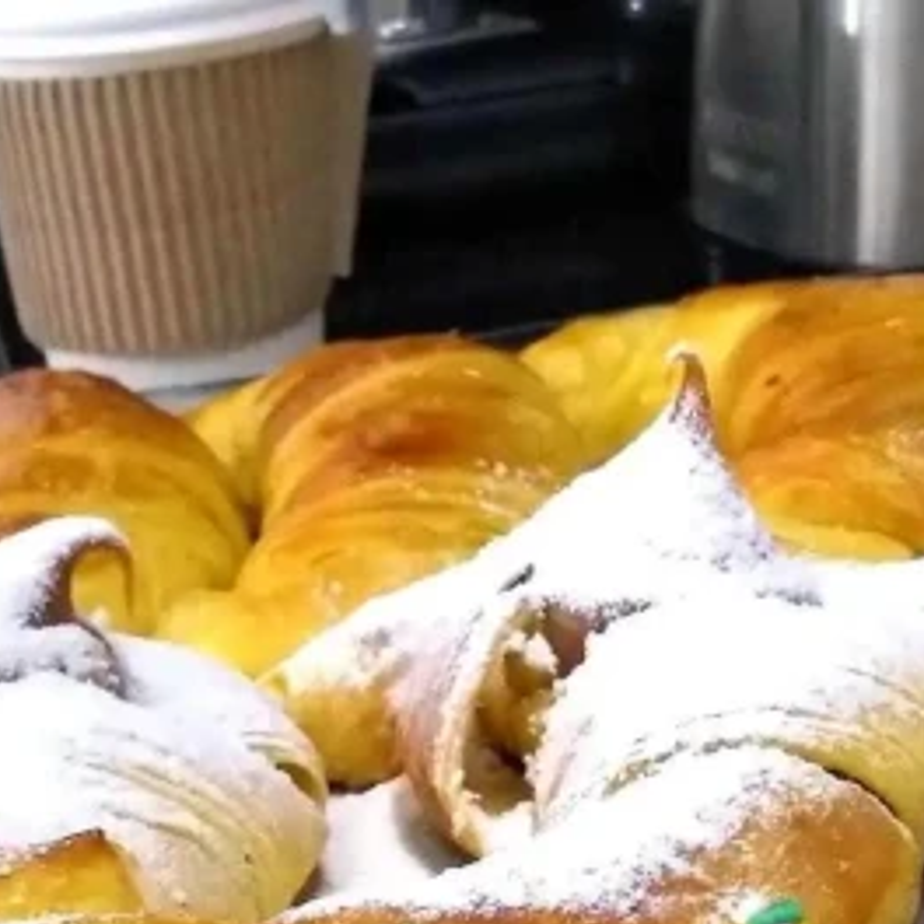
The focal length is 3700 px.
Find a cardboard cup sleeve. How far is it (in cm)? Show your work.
Position in the image: (173, 197)
Endpoints: (1, 229), (355, 162)
Size in the image = √((355 - 1)² + (229 - 162)²) = 360 px
Real size ≈ 7.5 cm
Distance = focal length × real size / size in the image = 3700 × 7.5 / 360 = 77.1 cm
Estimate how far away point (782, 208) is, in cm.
82.8
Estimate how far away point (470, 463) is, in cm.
69.5
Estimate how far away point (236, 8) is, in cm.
73.0
